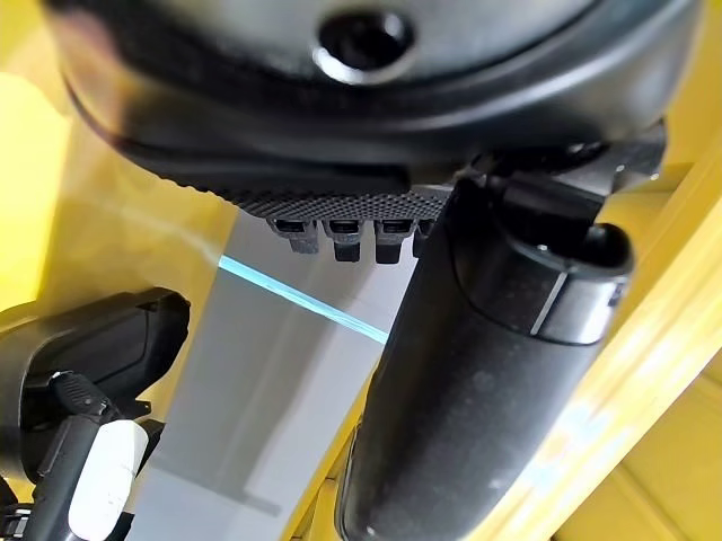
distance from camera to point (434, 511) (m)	0.086
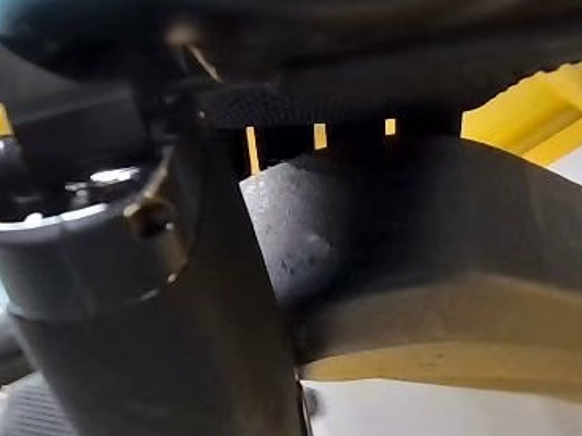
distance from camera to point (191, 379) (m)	0.070
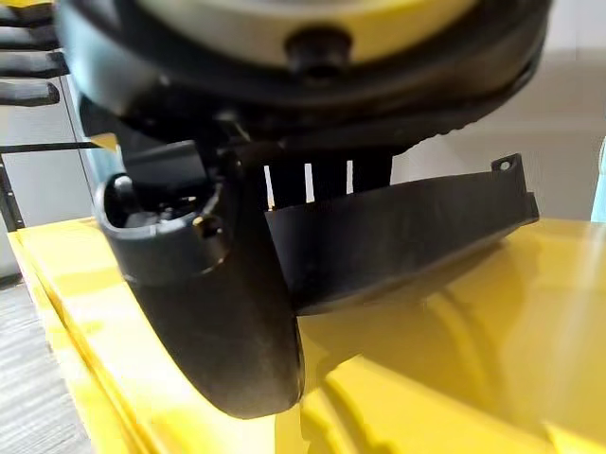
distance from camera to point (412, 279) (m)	0.090
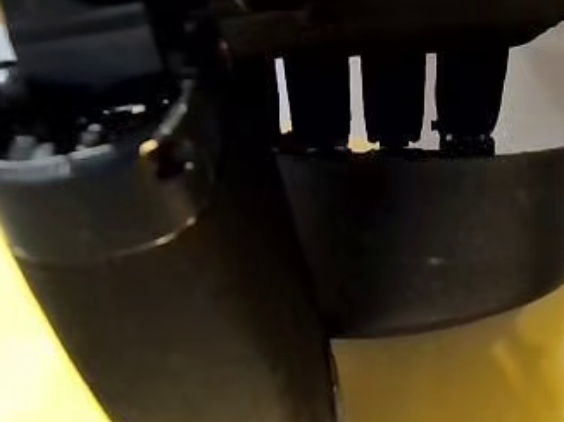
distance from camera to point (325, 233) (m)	0.086
